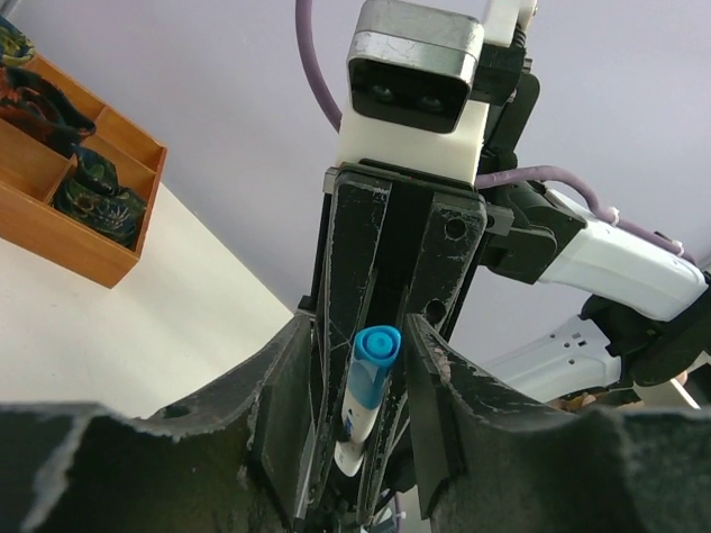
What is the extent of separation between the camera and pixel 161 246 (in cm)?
54.8

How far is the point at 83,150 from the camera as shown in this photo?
394mm

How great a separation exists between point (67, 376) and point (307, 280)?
43.5 centimetres

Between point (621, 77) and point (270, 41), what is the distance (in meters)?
0.507

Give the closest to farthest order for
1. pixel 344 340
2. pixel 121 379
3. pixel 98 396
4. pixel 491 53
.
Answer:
pixel 491 53
pixel 344 340
pixel 98 396
pixel 121 379

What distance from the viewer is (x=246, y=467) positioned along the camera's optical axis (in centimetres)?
6.2

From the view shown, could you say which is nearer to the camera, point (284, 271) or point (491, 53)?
point (491, 53)

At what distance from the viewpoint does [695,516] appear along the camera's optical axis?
29mm

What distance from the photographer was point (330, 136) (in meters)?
0.670

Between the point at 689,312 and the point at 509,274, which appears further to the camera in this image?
the point at 689,312

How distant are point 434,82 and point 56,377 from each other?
0.356 meters

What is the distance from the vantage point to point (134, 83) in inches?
26.30

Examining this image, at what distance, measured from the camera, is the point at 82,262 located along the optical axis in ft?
1.354

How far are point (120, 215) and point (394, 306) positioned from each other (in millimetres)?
355

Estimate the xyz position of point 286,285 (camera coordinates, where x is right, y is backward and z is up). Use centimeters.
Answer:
(-11.8, -75.8, -3.2)

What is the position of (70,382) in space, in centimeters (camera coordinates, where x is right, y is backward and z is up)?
(-22.5, -34.6, -9.2)

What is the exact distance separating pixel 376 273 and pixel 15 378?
0.298m

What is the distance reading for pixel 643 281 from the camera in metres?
0.347

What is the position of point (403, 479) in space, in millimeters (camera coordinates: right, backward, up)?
(48, -437, -213)

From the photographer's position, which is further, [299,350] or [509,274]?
[509,274]

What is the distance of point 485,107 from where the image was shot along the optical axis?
16.3 centimetres

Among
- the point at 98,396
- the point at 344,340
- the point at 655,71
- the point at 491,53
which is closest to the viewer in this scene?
the point at 491,53

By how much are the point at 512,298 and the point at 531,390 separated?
0.337m
